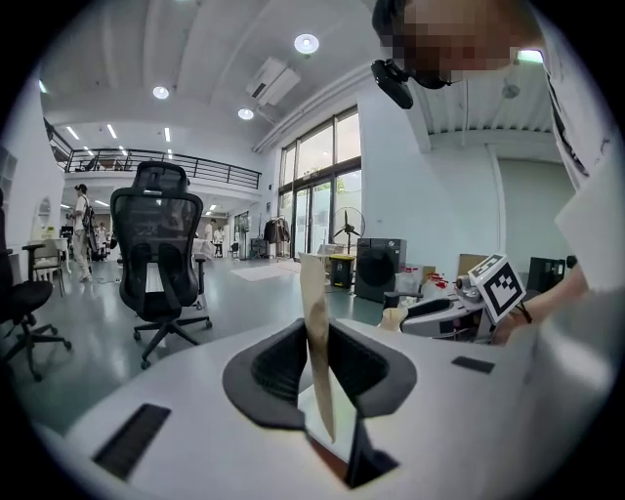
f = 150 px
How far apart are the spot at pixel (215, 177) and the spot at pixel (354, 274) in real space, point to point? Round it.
5.6m
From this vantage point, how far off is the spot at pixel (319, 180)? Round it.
3.8m
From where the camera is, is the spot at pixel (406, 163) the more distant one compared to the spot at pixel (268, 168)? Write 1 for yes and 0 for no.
0
